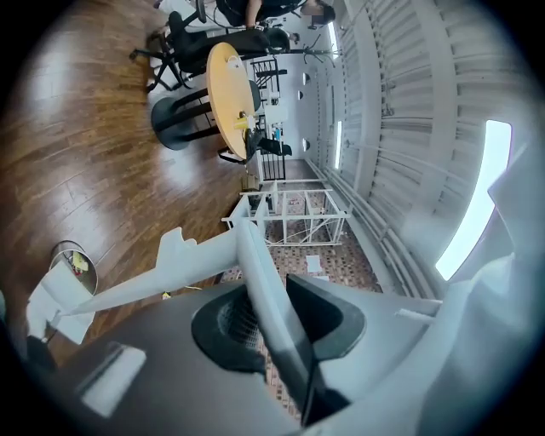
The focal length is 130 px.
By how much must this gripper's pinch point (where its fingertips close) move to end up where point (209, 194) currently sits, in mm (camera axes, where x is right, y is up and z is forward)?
(-890, 325, 1542)

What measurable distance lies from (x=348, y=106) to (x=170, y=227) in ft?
15.551

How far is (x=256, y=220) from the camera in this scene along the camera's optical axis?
72.37 inches

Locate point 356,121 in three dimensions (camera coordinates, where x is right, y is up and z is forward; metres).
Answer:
(2.131, 2.410, 2.555)

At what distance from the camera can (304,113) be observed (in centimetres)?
402.1

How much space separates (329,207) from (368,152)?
4.542 ft

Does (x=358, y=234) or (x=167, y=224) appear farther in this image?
(x=358, y=234)

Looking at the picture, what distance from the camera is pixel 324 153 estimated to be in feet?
14.810

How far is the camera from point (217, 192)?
6.048ft

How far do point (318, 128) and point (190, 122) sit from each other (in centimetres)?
465.6

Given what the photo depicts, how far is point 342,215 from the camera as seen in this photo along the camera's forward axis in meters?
1.715

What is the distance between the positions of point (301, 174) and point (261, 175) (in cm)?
159.3

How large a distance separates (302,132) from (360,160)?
309.5 centimetres

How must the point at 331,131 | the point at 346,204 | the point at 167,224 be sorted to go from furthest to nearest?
the point at 331,131
the point at 346,204
the point at 167,224

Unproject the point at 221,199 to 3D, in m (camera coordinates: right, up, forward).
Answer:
(-0.842, 0.235, 1.982)

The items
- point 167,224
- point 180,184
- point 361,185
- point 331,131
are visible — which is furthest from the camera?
point 331,131

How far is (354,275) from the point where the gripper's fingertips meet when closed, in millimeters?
1967

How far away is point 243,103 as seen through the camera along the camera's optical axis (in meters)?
0.886

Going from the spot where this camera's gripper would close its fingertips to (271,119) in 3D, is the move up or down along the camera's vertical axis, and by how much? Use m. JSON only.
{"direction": "up", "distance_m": 0.782}

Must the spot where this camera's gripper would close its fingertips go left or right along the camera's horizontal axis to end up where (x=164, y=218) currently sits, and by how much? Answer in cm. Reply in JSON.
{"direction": "left", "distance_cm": 97.4}

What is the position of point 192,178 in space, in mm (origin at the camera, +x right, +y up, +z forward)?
(-929, 411, 1303)

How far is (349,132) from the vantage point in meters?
3.015

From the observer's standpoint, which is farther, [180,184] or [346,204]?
[346,204]

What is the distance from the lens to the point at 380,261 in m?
1.615

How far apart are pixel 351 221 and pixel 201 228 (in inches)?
109.35

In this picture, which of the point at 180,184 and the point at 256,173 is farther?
the point at 256,173

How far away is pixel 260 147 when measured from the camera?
2210mm
